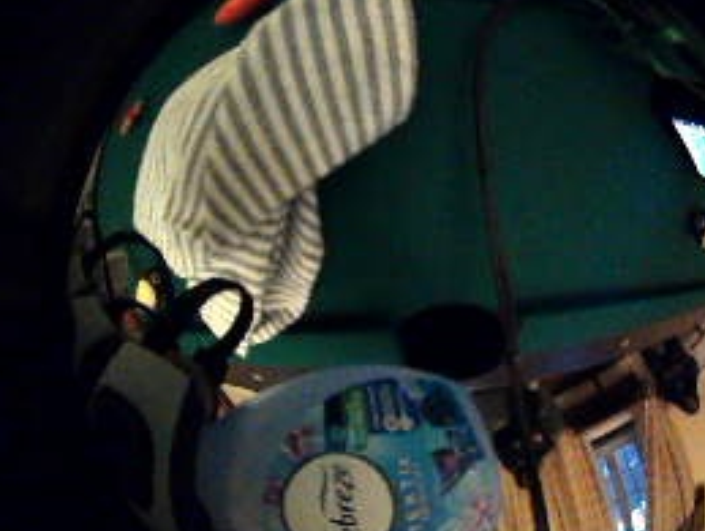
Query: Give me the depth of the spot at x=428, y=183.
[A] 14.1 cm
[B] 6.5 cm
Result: A
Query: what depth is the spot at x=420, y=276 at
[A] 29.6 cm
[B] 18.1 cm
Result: B
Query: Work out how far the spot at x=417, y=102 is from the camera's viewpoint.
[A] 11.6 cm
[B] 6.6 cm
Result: A
